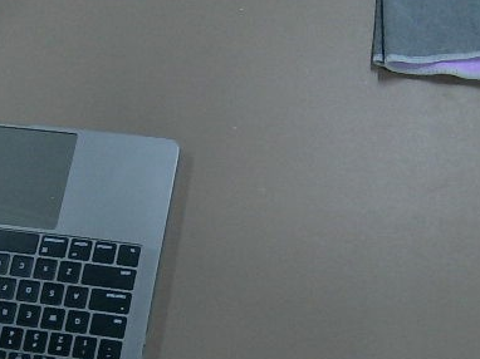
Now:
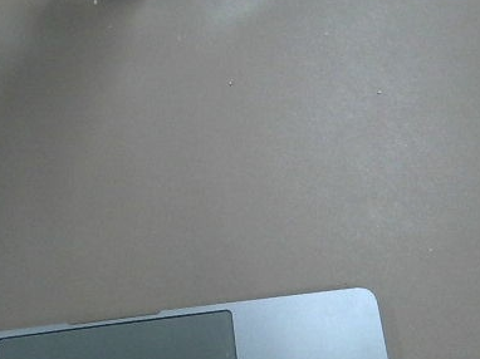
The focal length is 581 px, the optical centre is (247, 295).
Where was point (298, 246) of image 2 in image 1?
[143, 104]
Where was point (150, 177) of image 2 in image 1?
[59, 36]
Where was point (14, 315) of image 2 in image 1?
out of view
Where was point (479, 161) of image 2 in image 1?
[294, 73]
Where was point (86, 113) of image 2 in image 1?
out of view
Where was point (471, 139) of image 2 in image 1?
[294, 56]
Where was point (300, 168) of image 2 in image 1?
[165, 51]
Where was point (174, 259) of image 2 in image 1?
[56, 95]
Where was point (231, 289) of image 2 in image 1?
[88, 123]
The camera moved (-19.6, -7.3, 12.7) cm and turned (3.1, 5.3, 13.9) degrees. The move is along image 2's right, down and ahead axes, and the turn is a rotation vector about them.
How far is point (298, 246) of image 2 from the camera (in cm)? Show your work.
Match in image 1: (143, 104)
Lens distortion: small
Without the rotation = (143, 104) rotated by (-3.1, -5.3, -13.9) degrees = (49, 171)
Disparity in x = 49 - 298 = -249 px
Pixels from centre = 49 - 247 = -198 px
Depth = (focal length · move right - pixels from centre · move ahead) / disparity = (581 · (-19.6) - (-198) · 12.7) / (-249) = (-11387.6 - (-2514.6)) / (-249) = -8873 / (-249) = 35.6 cm
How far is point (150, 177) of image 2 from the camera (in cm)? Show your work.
Match in image 1: (59, 36)
Lens distortion: small
Without the rotation = (59, 36) rotated by (-3.1, -5.3, -13.9) degrees = (-52, 123)
Disparity in x = -52 - 150 = -202 px
Pixels from centre = -52 - 247 = -299 px
Depth = (focal length · move right - pixels from centre · move ahead) / disparity = (581 · (-19.6) - (-299) · 12.7) / (-202) = (-11387.6 - (-3797.3)) / (-202) = -7590.3 / (-202) = 37.6 cm
